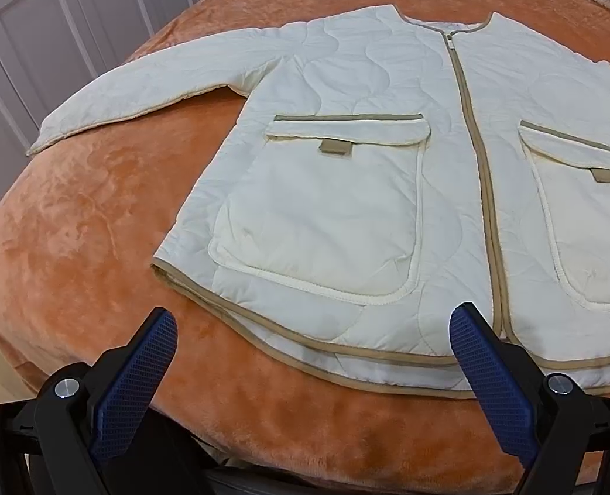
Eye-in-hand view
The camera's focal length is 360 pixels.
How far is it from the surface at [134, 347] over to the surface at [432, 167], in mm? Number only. 288
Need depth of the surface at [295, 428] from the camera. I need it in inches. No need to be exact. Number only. 8
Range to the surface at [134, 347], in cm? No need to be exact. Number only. 9
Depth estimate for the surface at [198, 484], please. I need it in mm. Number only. 209
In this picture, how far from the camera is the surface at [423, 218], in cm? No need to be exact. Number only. 27
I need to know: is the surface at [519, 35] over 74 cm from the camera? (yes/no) No.
